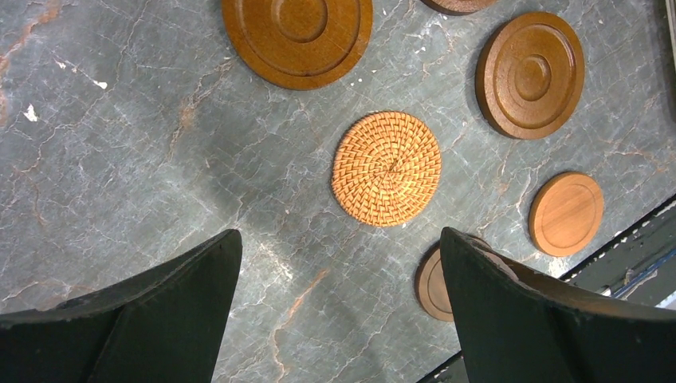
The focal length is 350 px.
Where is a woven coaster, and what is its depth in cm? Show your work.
Position in the image: (388, 157)
Edge pixels: (368, 224), (405, 114)
Apparent size = √((405 − 368)² + (224 − 114)²) = 116 px
Real size ≈ 9.8 cm
Distance from the camera = focal length × real size ÷ apparent size = 350 × 9.8 ÷ 116 = 29.6 cm
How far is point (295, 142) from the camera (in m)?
0.275
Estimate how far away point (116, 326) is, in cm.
6.6
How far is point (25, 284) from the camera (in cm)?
24.7
